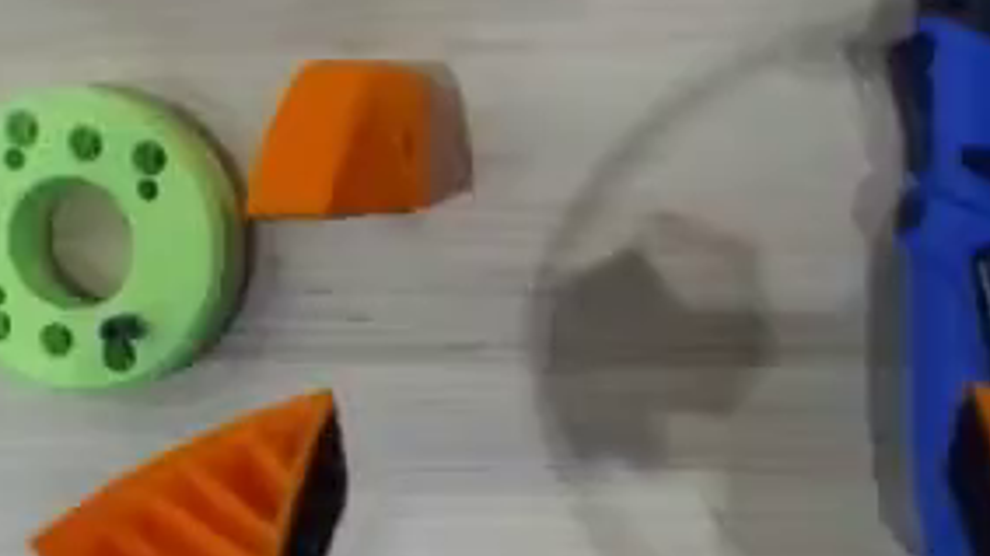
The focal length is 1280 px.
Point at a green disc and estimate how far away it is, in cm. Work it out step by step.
Position in the image: (64, 138)
Edges: (89, 89), (89, 389)
Size in the image = 389 - 89 = 300 px
True size ~ 8.6 cm
Depth = focal length * true size / size in the image = 1280 * 8.6 / 300 = 36.7 cm
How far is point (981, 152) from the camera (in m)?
0.32
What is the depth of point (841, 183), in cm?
36.1
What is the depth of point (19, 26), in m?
0.38
